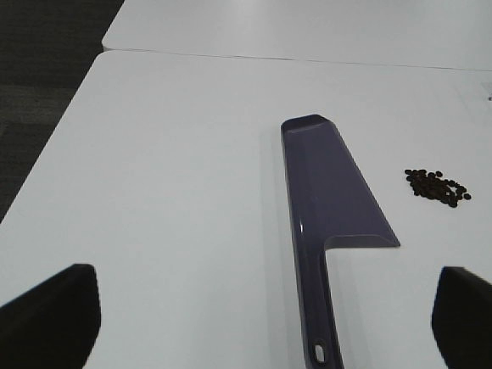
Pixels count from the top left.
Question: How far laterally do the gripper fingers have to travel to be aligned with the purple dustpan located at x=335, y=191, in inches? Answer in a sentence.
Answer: The TCP must translate sideways to align with the purple dustpan located at x=335, y=191, by 3.1 in right.

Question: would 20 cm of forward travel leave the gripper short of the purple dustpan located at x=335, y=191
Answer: Yes

